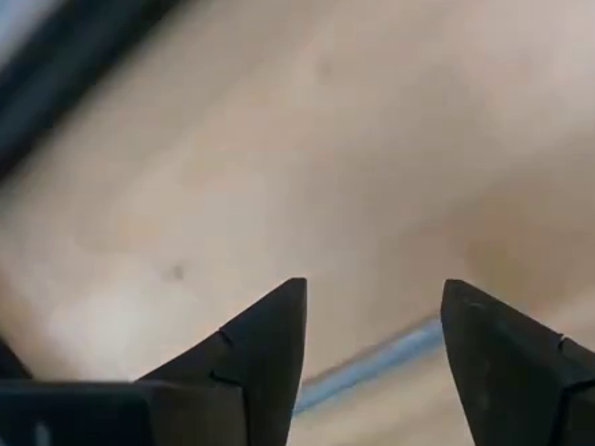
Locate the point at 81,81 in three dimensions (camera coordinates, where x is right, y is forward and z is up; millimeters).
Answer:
(-69, 148, 46)

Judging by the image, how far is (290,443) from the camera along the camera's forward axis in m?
0.181

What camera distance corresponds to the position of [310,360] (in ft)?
0.549

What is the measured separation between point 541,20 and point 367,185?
69 millimetres

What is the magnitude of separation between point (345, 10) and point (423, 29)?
0.024 meters

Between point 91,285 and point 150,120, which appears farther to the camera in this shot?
point 91,285

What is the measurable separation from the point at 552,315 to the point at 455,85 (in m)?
0.082

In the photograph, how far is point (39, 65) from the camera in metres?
0.145

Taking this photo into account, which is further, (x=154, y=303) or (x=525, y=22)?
(x=154, y=303)

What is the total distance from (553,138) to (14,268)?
0.213 m

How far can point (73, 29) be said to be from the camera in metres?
0.139

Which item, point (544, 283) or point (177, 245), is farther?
point (177, 245)

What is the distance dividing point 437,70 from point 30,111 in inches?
5.15

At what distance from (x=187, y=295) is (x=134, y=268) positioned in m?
0.024

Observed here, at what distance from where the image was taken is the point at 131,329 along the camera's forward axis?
187 millimetres

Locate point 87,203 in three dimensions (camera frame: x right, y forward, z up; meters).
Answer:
(-0.080, 0.176, 0.008)

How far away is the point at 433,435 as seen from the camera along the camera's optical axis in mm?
161

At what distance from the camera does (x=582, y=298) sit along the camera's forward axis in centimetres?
13.3

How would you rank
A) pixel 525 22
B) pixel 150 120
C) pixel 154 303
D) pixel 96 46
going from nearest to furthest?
pixel 525 22 < pixel 96 46 < pixel 150 120 < pixel 154 303

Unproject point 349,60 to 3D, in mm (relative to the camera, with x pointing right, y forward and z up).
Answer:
(16, 134, 50)

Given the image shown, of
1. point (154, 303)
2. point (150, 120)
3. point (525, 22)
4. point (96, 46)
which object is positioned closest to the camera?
point (525, 22)

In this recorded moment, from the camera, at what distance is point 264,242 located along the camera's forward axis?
160 millimetres

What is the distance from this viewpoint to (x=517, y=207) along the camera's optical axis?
13.2 cm
